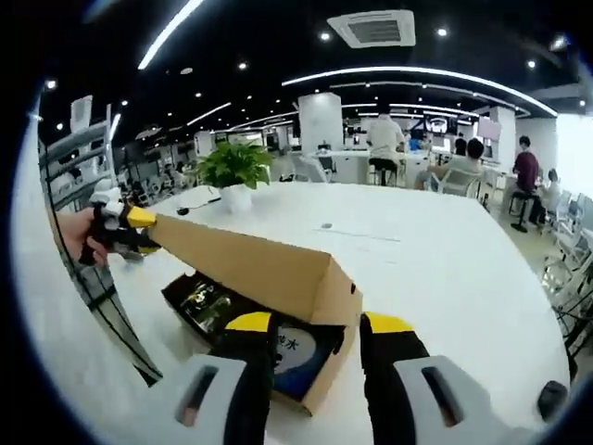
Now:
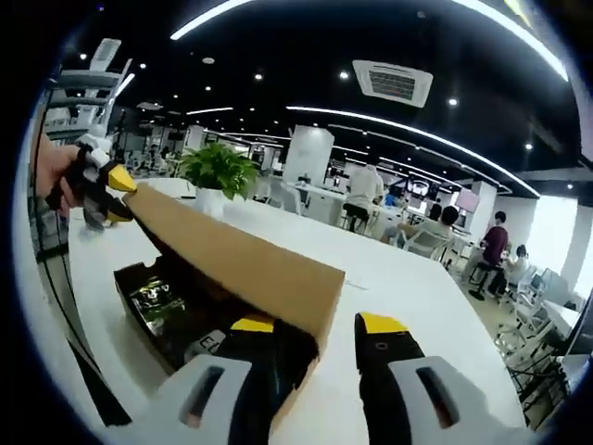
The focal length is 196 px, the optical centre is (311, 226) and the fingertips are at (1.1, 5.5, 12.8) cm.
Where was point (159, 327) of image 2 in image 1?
[210, 325]
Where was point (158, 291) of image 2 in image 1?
[205, 293]
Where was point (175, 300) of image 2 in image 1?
[220, 297]
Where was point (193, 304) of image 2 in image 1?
[235, 298]
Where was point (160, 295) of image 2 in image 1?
[207, 296]
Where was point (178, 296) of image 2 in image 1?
[222, 293]
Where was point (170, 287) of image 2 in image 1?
[214, 287]
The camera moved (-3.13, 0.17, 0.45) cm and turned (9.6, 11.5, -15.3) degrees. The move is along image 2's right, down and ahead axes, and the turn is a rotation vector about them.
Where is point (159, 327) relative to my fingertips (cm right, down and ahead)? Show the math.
In image 1: (210, 325)
Lens distortion: too large to triangulate
Depth: about 16.1 cm
Right of the camera: about -18.7 cm
Down from the camera: about 12.5 cm
Offset = (right, down, depth) - fingertips = (-18.7, 12.5, 16.1) - (1.1, 5.5, 12.8) = (-19.8, 7.0, 3.3) cm
Between the fingers? no
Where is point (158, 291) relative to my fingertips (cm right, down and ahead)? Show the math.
In image 1: (205, 293)
Lens distortion: too large to triangulate
Depth: about 21.4 cm
Right of the camera: about -22.9 cm
Down from the camera: about 9.7 cm
Offset = (right, down, depth) - fingertips = (-22.9, 9.7, 21.4) - (1.1, 5.5, 12.8) = (-24.0, 4.2, 8.6) cm
Between the fingers? no
